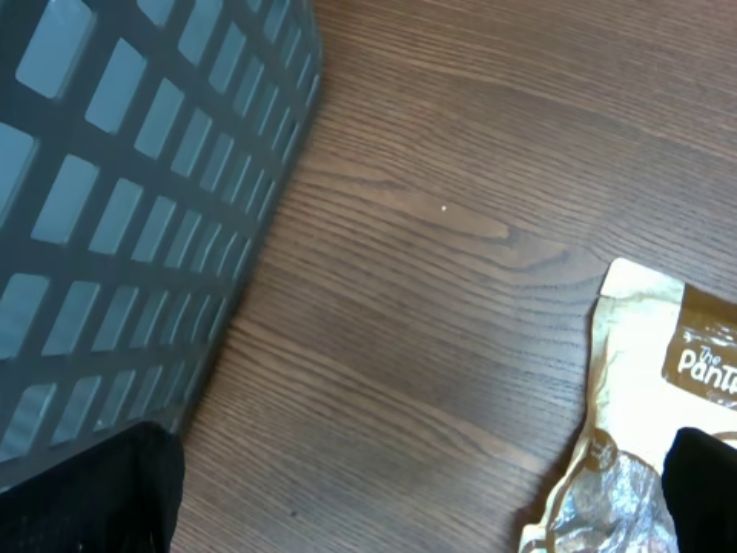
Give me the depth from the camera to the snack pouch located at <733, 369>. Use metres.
Roughly 0.255 metres.
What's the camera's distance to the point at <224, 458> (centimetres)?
Roughly 33.0 centimetres.
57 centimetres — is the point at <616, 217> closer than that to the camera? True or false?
True.
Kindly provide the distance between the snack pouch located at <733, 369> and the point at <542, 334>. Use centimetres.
Roughly 10.4 centimetres.
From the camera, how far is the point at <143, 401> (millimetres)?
Roughly 242 millimetres.
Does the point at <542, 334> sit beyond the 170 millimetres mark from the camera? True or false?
True.
